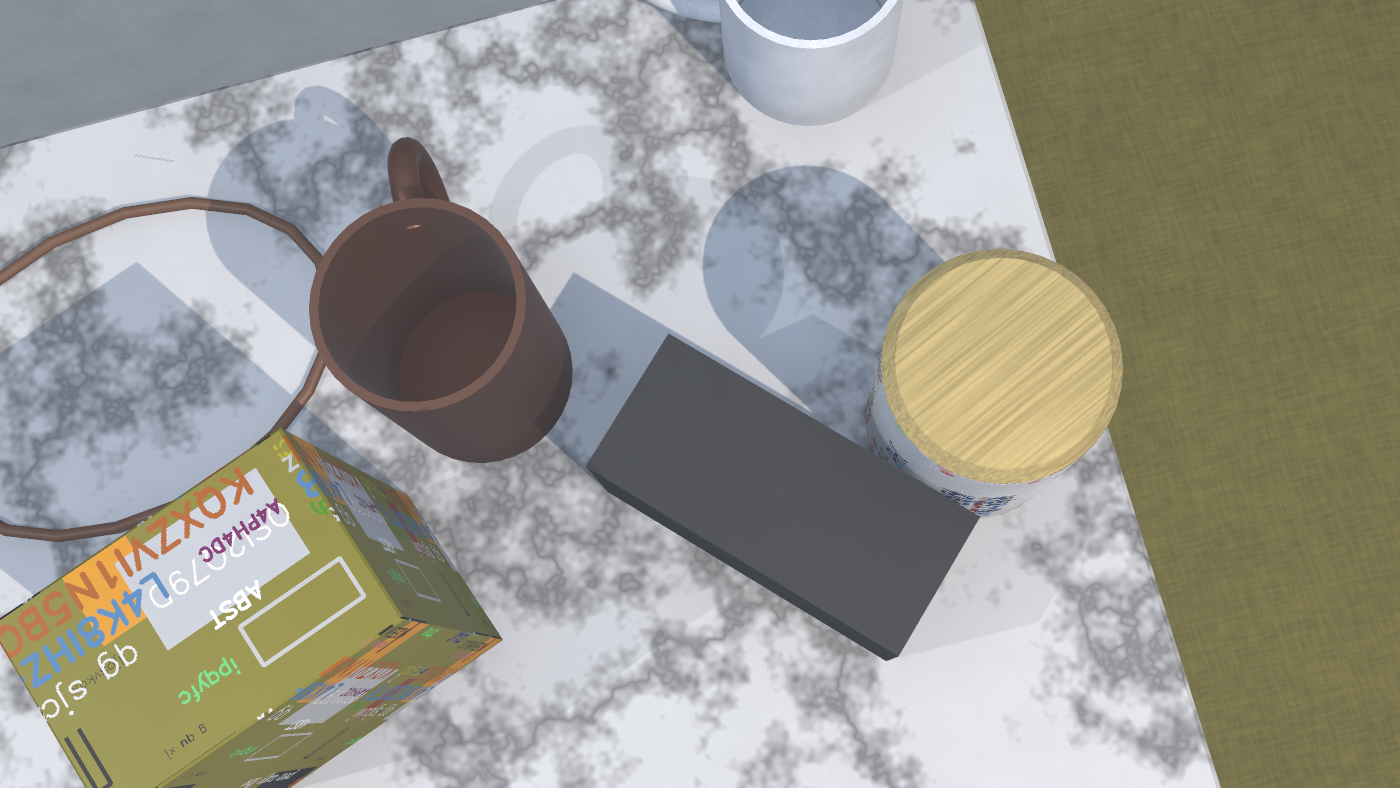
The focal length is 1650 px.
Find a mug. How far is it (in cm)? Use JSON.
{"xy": [439, 321], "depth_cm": 62.7}
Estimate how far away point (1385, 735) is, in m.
1.49
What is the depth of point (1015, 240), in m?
0.62
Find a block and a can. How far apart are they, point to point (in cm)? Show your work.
Block: pixel (781, 498), depth ≈ 54.2 cm
Can: pixel (994, 378), depth ≈ 50.5 cm
Gap in the image plane ≈ 7.4 cm
Depth gap = 54.2 − 50.5 = 3.7 cm
Total distance = √(gap in the image plane² + depth gap²) = √(7.4² + 3.7²) = 8.3 cm
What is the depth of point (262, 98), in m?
0.65
